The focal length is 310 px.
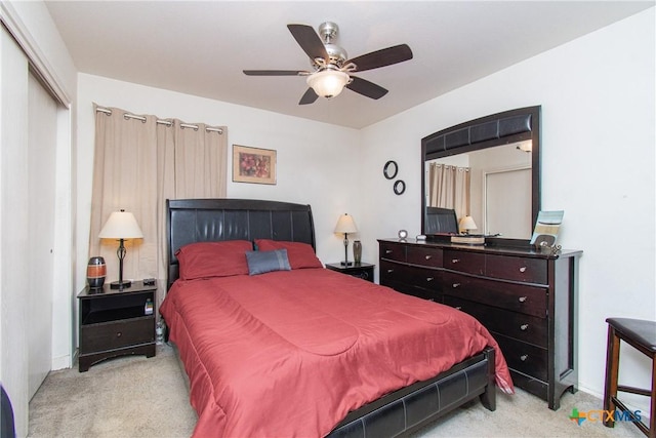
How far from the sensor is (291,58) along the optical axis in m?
2.65

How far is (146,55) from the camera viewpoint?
2646mm

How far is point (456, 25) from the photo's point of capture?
221 centimetres

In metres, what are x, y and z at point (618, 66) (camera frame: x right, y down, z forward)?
(2.02, -1.06, 2.18)

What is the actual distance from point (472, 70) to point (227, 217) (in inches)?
113

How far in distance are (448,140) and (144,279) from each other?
3.42 m

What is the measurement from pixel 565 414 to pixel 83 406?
313 centimetres

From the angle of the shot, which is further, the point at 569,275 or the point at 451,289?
the point at 451,289

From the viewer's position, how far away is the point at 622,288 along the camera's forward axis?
215 centimetres

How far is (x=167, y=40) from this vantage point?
242cm

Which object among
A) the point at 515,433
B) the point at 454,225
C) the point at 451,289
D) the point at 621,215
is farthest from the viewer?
the point at 454,225

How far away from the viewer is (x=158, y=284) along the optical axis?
3.20 m

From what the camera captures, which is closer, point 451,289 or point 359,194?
point 451,289

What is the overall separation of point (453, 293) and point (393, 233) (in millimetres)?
1520

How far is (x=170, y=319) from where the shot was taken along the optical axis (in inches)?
99.5

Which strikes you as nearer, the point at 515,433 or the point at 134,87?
the point at 515,433

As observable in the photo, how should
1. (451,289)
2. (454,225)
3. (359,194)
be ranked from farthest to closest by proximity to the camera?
(359,194) → (454,225) → (451,289)

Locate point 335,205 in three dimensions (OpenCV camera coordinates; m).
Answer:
(0.11, -0.19, 4.55)

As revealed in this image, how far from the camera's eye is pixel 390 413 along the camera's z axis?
1.51 metres

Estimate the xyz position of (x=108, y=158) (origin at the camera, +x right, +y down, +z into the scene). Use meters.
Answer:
(-2.12, -0.58, 3.03)

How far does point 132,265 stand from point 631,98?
4.30 m

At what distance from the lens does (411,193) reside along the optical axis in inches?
153

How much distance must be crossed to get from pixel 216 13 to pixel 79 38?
1193 mm
